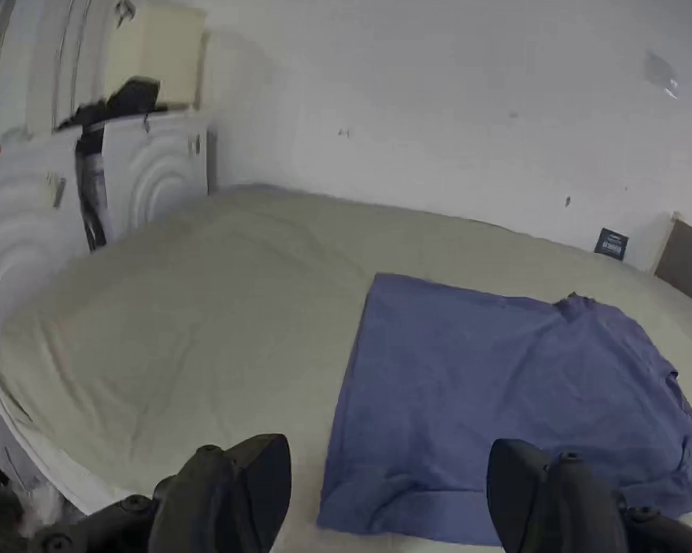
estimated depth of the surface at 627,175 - 88.3 cm
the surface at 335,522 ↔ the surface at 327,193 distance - 123.5 cm
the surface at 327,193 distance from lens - 129.1 cm
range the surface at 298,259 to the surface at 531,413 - 50.2 cm
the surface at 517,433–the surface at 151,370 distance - 46.7 cm
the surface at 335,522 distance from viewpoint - 19.9 cm
